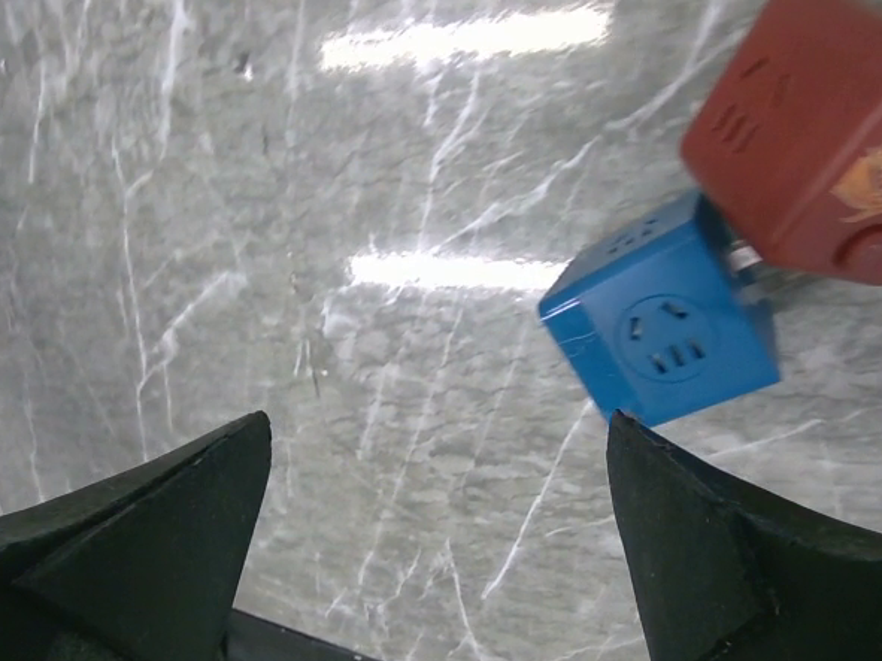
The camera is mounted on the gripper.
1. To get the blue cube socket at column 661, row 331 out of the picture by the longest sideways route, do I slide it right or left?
left
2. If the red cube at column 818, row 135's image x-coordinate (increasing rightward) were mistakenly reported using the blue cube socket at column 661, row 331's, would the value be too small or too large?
too small
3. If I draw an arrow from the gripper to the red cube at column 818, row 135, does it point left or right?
right
